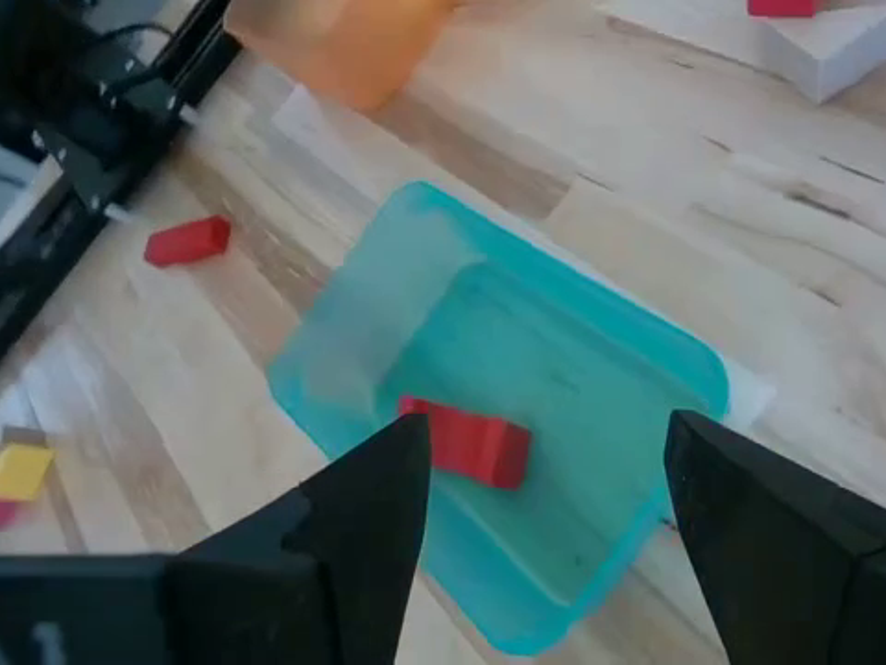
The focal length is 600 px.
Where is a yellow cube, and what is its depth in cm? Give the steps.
Location: (17, 464)
Edge pixels: (16, 499), (20, 444)
Span in pixels = √((20 − 16)² + (499 − 444)²) = 55 px
Physical span ≈ 4.3 cm
Depth = focal length × physical span ÷ span in pixels = 600 × 4.3 ÷ 55 = 46.9 cm
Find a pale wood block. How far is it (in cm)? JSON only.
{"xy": [826, 48], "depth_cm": 25.6}
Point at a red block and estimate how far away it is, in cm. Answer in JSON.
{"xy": [194, 241], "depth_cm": 44.5}
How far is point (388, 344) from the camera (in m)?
0.337
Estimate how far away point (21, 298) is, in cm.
53.2
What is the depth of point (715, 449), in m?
0.086
